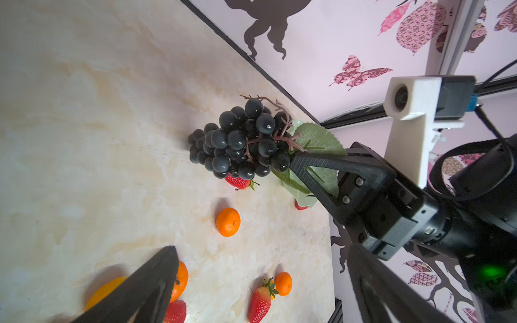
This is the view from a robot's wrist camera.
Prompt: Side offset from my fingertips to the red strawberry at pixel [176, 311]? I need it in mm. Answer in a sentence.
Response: The sideways correction needed to align the end effector with the red strawberry at pixel [176, 311] is 100mm left.

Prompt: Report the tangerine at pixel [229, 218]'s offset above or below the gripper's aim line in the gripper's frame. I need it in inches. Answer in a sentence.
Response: The gripper's vertical error to the tangerine at pixel [229, 218], expressed in its own frame, is 5.3in down.

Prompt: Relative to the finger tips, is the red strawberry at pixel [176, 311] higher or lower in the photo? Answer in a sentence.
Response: In the photo, the red strawberry at pixel [176, 311] appears lower than the finger tips.

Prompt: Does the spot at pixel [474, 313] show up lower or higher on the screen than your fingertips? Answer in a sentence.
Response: The spot at pixel [474, 313] is lower in the image.

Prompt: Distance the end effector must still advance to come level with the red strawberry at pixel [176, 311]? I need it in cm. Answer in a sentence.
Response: The axial distance from the jaws to the red strawberry at pixel [176, 311] is 5.4cm.

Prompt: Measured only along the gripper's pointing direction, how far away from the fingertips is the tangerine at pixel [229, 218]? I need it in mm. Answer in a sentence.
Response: Along where the gripper points, the separation between its tips and the tangerine at pixel [229, 218] is 160mm.

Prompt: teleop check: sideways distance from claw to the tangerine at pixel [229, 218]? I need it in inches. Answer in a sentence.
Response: For the fingers to line up with the tangerine at pixel [229, 218], the hand should shift 2.0in left.

